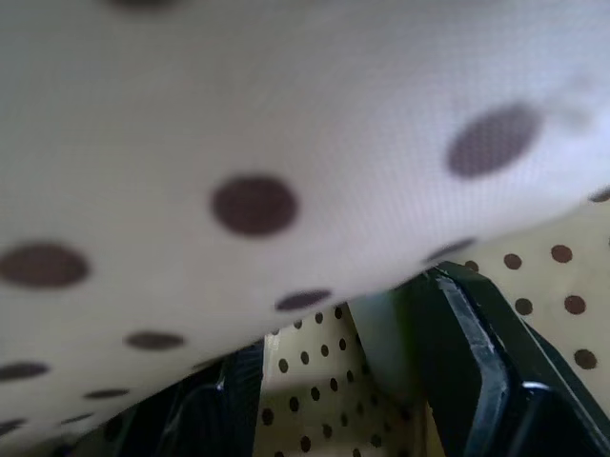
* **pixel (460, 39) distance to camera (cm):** 3.7
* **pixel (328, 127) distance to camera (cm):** 2.9
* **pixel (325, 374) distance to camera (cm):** 11.8
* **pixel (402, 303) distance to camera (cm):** 8.9
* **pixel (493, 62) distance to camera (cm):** 3.9
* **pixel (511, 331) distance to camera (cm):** 6.2
